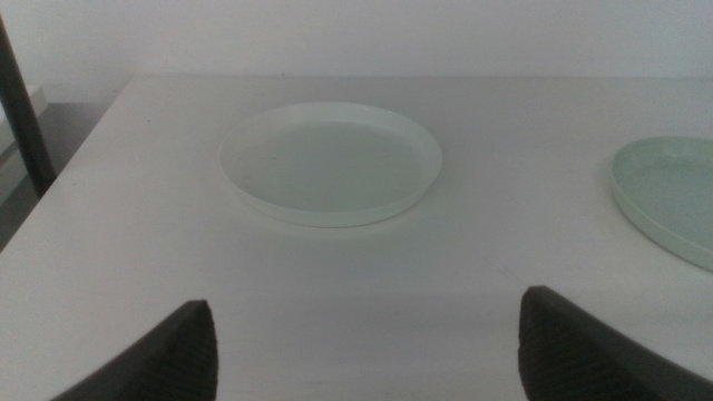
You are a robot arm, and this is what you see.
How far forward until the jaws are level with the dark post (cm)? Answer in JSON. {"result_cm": 26.6}
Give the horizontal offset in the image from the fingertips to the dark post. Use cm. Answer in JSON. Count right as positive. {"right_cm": -24.9}
